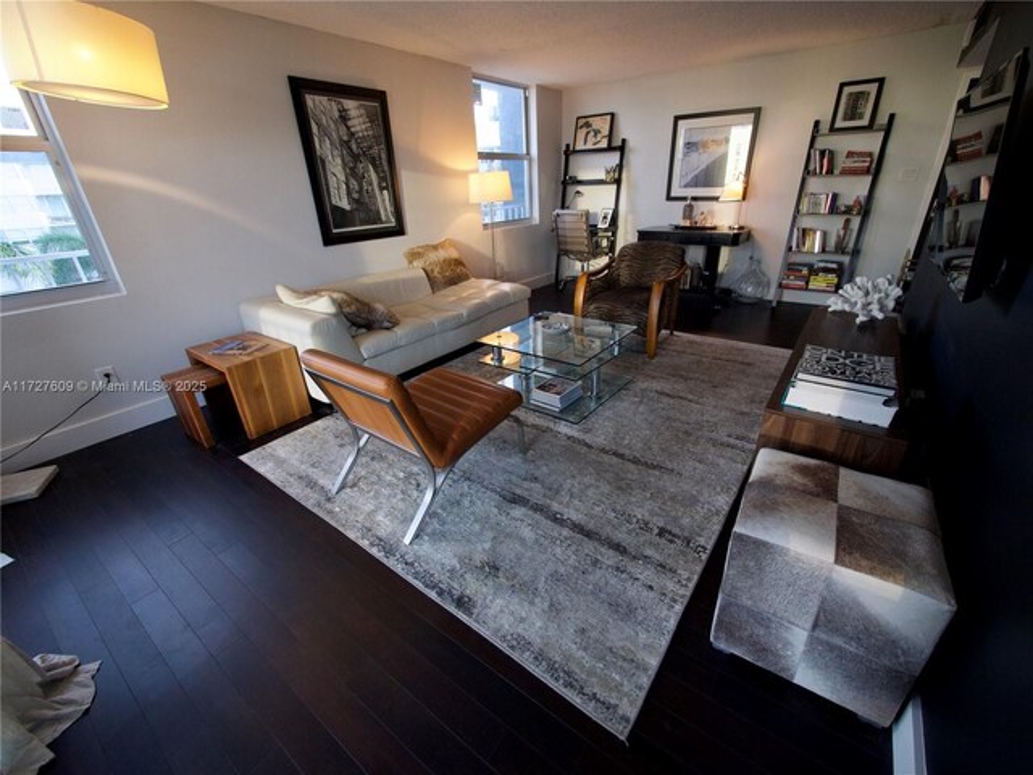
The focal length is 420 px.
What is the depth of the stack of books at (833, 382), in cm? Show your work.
Endpoints: (790, 379), (898, 403)
Physical span ≈ 37.6 cm
Span in the image = sqrt((898 - 790)^2 + (403 - 379)^2) = 111 px
Depth = focal length * physical span / span in the image = 420 * 37.6 / 111 = 142.3 cm
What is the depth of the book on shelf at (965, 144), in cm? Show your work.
Endpoints: (949, 154), (984, 141)
Physical span ≈ 12.3 cm
Span in the image = sqrt((984 - 949)^2 + (154 - 141)^2) = 37 px
Depth = focal length * physical span / span in the image = 420 * 12.3 / 37 = 139.6 cm
